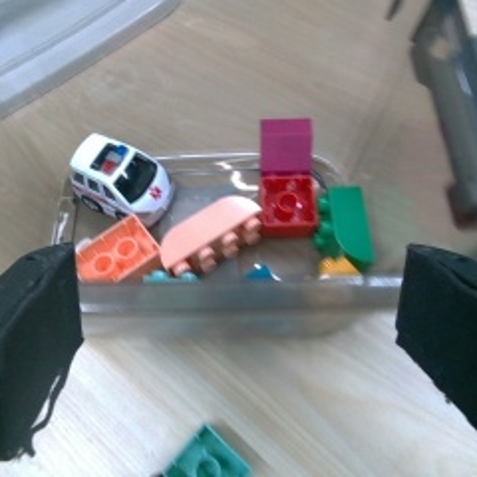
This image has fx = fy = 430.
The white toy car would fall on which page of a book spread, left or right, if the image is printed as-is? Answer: left
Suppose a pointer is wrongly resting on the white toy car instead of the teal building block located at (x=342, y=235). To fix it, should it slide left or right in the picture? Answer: right
